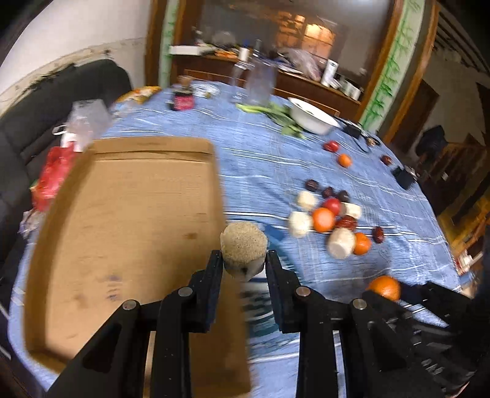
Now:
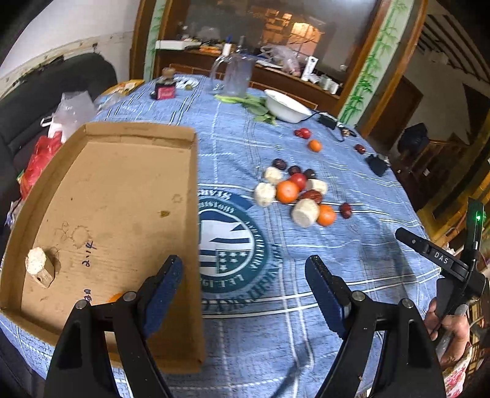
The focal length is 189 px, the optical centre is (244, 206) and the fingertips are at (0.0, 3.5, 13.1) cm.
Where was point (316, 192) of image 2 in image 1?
[351, 217]
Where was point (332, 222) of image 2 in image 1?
[366, 251]
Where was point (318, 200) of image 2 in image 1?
[353, 228]
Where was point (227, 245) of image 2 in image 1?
[261, 285]
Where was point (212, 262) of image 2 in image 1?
[247, 305]
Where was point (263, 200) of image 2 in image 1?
[298, 231]
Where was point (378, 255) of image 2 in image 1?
[407, 280]
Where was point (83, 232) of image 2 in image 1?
[104, 263]
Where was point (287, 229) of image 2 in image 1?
[323, 263]
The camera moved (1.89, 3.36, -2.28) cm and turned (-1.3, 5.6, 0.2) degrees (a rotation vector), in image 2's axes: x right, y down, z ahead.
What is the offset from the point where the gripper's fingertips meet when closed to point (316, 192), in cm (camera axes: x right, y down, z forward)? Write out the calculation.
In image 1: (351, 217)
Lens distortion: too large to triangulate
Estimated depth: about 27.8 cm
Right of the camera: about 11.2 cm
Down from the camera: about -2.2 cm
Offset = (right, down, depth) - fingertips = (11.2, -2.2, 27.8) - (0.0, 3.5, 13.1) = (11.2, -5.7, 14.7) cm
Between the fingers? no
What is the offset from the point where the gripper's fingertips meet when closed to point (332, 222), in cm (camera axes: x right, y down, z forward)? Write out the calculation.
In image 1: (366, 251)
Lens distortion: too large to triangulate
Estimated depth: about 25.8 cm
Right of the camera: about 13.1 cm
Down from the camera: about 2.5 cm
Offset = (right, down, depth) - fingertips = (13.1, 2.5, 25.8) - (0.0, 3.5, 13.1) = (13.1, -1.0, 12.7) cm
Between the fingers? no
